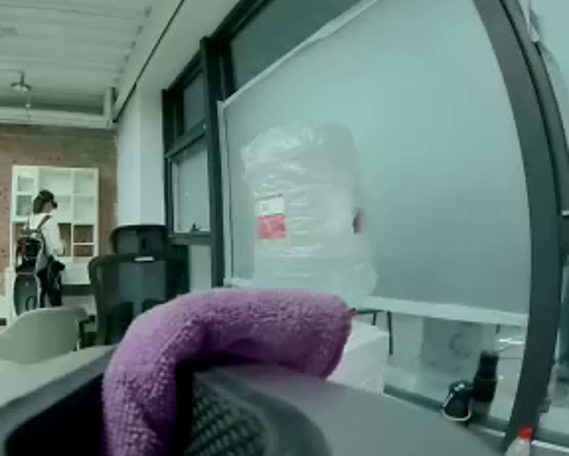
Q: In three-dimensional space, how far apart are the point at (287,119) and the point at (336,200)?
A: roughly 1.04 metres
Q: In three-dimensional space, how far apart are the point at (216,340) and the point at (269,176)?
A: roughly 0.62 metres
Q: In three-dimensional space, how far apart are the point at (342,119) and the point at (125,326)?
A: roughly 1.39 metres
Q: Guess how far the point at (24,36) is from the lens.
A: Roughly 1.50 metres.
Q: Range to the point at (216,340)?
A: Depth: 0.09 metres.
Q: Depth to the point at (287,119), please.
A: 1.56 metres from the camera.
Q: Compare the depth of the point at (336,200) and the point at (342,119); which is closer to the camera?
A: The point at (336,200), by the look of it.
Q: I wonder if the point at (269,176) is further away from the camera than the point at (125,326). Return a boolean.
A: False
